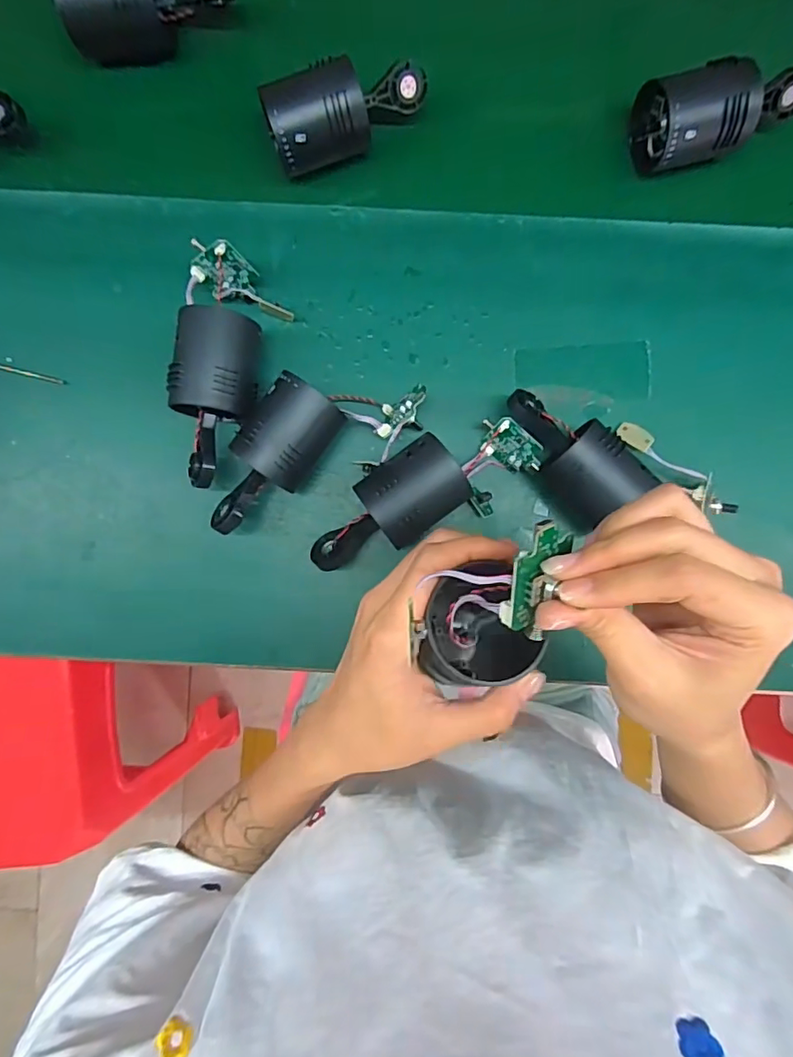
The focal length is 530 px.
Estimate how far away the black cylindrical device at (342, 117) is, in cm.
37.7
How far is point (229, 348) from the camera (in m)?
0.342
